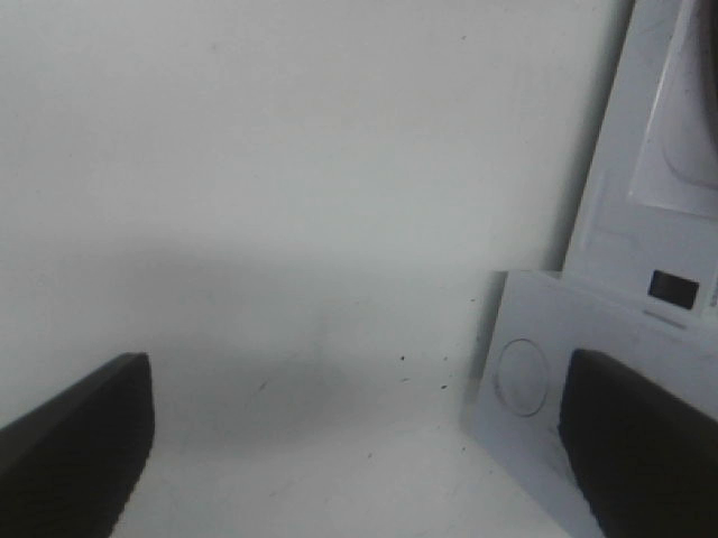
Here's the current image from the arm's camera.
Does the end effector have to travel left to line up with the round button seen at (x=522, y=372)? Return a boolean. false
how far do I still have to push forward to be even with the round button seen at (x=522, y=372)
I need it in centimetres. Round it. approx. 13 cm
